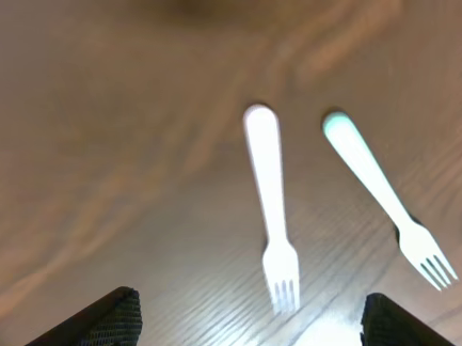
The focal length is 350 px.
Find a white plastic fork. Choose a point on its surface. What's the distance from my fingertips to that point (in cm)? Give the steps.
Where the fingertips would meet: pixel (247, 318), depth: about 9.5 cm
White plastic fork: pixel (420, 250), depth: about 27.8 cm
Ahead = object depth - fingertip depth = 27.8 - 9.5 = 18.3 cm
Right of the fingertips: about 13.9 cm
Down from the fingertips: about 1.3 cm
Straight-line distance = sqrt(ahead^2 + right^2 + down^2) = sqrt(18.3^2 + 13.9^2 + 1.3^2) = 23.0 cm
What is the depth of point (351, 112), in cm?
26.7
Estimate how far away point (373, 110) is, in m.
0.267
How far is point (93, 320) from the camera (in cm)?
7.7
